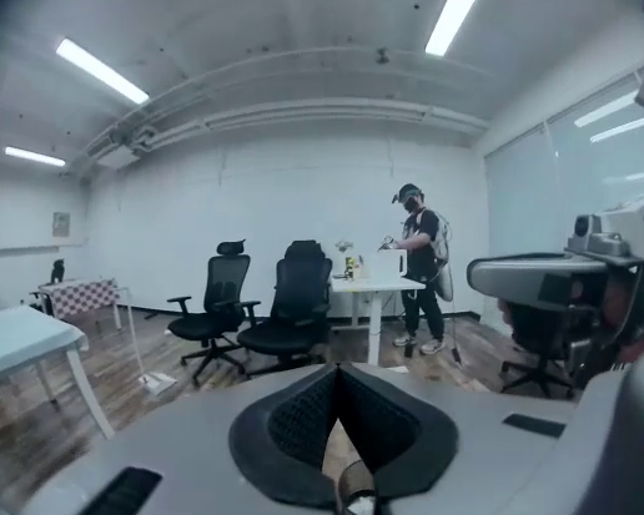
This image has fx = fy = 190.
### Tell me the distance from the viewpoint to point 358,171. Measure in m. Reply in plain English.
That's 2.41m.

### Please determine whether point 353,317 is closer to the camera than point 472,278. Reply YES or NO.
NO.

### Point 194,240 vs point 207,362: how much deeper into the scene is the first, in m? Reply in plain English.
Looks like 1.29m.

